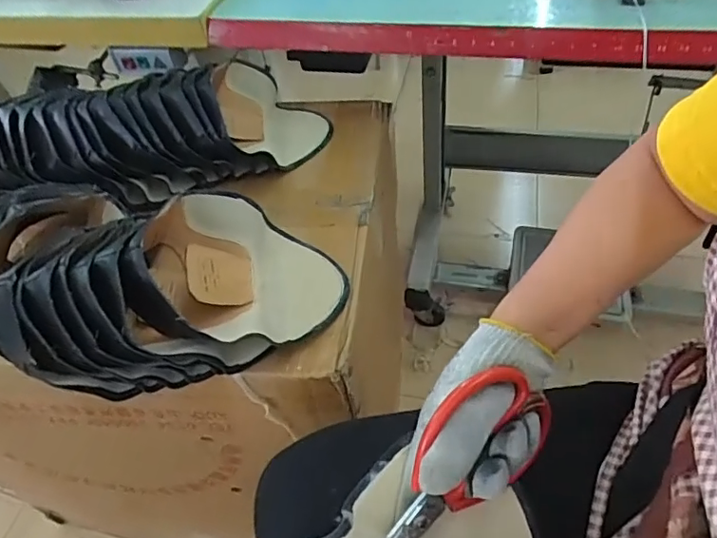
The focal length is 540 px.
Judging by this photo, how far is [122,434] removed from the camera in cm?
65.2

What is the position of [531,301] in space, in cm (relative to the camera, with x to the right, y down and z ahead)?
(13.0, 2.4, 40.6)

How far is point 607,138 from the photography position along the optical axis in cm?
121.6

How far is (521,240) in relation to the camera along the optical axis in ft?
4.126

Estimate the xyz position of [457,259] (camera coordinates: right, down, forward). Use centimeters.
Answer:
(24.6, -2.4, 133.7)

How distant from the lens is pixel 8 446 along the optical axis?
722 millimetres

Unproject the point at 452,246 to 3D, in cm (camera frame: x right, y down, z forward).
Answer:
(24.6, -6.0, 140.7)

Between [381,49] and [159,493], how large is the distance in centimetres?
68.7

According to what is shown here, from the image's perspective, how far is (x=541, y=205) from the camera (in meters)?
1.354

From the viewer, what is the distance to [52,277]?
1.649 ft

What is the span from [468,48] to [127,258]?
49.5 centimetres

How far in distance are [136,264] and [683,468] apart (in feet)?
1.497

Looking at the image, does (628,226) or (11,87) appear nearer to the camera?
(628,226)

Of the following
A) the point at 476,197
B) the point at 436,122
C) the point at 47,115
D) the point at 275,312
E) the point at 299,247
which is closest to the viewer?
the point at 275,312

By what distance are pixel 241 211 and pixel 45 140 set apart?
31.2 cm

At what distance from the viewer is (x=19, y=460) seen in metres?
0.750

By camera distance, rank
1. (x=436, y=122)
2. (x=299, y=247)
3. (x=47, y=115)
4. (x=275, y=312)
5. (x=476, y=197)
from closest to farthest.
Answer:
(x=275, y=312) < (x=299, y=247) < (x=47, y=115) < (x=436, y=122) < (x=476, y=197)

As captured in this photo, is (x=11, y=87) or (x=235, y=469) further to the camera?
(x=11, y=87)

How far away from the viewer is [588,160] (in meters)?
1.270

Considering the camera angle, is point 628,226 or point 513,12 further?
point 513,12

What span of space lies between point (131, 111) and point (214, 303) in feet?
1.067

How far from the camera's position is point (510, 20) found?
2.306 feet

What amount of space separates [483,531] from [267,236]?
355 millimetres
